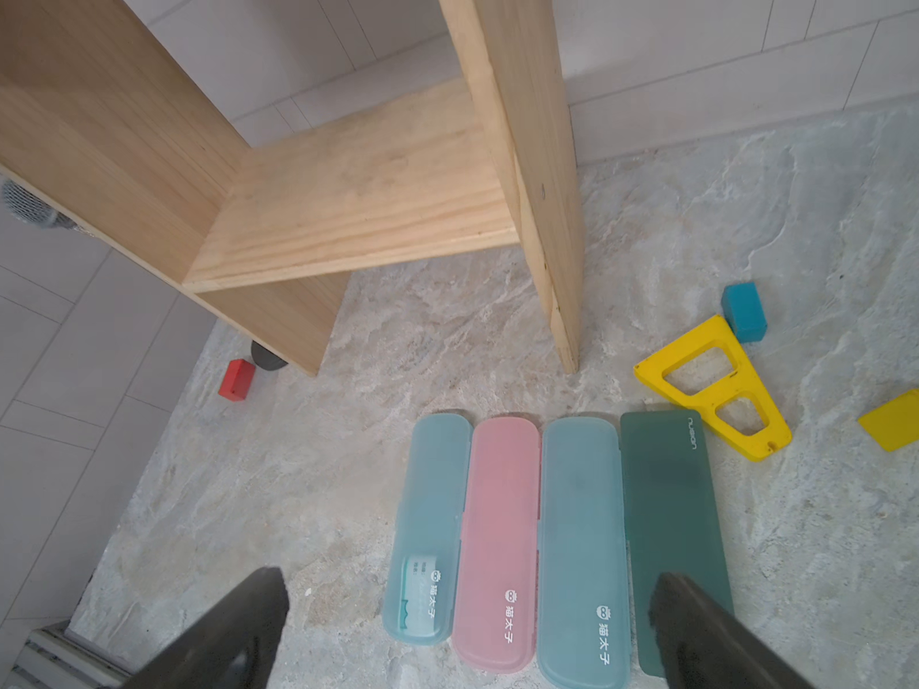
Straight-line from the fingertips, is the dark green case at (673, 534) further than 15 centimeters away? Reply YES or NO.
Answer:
YES
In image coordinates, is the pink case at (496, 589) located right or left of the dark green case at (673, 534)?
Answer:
left
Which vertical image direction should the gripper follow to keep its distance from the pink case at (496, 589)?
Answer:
up
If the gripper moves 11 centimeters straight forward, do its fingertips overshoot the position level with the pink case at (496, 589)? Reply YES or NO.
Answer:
NO
